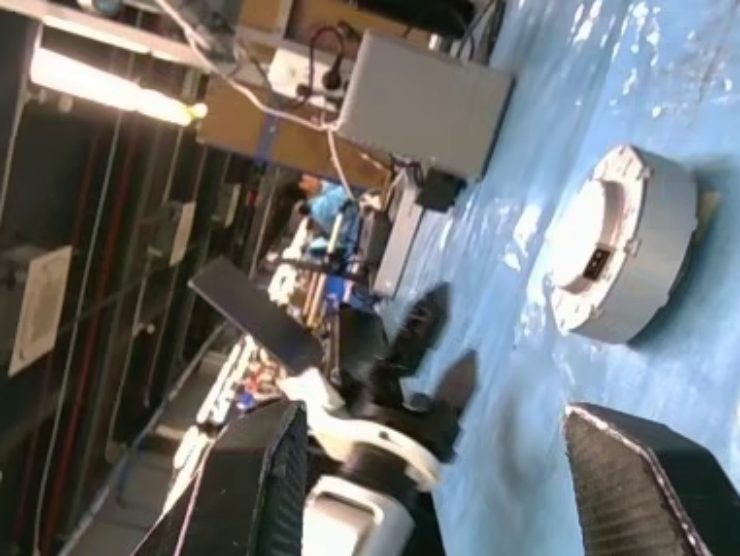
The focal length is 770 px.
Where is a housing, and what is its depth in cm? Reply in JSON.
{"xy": [622, 243], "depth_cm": 32.3}
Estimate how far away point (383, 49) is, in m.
0.855
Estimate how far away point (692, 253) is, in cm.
33.4
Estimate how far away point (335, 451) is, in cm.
47.3
